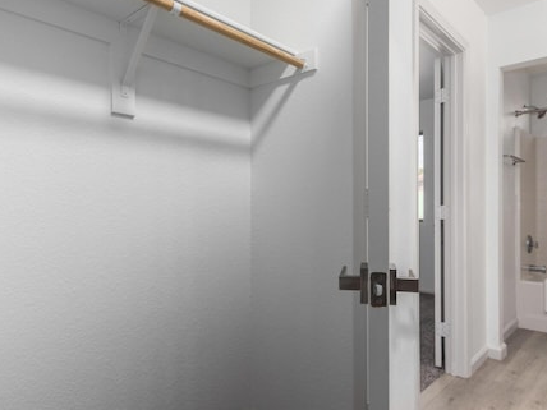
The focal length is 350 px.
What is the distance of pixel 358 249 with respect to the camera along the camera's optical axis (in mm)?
1228

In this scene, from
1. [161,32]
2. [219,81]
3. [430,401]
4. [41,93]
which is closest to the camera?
[41,93]

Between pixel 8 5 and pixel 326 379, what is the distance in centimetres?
163

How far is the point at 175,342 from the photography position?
4.64 feet

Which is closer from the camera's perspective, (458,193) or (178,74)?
(178,74)

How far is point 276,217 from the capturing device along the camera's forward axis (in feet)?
5.16

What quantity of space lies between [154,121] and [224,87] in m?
0.38

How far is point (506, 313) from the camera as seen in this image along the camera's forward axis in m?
2.87

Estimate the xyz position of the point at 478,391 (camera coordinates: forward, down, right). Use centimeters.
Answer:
(208, 106, 118)

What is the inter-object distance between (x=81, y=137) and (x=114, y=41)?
35 centimetres

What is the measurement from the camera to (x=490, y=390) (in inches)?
82.2

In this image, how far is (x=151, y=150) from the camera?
1.32 meters

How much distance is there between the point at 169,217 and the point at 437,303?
71.1 inches

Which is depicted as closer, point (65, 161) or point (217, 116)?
point (65, 161)

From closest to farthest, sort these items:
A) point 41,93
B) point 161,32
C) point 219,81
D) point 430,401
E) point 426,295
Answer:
point 41,93 < point 161,32 < point 219,81 < point 430,401 < point 426,295

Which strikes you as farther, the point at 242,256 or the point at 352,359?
the point at 242,256

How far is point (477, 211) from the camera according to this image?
2.40m

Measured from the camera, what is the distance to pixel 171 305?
1399 millimetres

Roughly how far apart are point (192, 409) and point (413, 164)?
4.17 feet

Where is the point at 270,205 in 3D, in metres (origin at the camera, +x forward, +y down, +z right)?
(1.59, 0.00, -0.01)

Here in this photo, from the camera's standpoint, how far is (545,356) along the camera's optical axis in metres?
2.51

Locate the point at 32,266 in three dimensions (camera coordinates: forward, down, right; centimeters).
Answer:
(107, 18, -71)

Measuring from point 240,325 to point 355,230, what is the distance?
0.72 metres
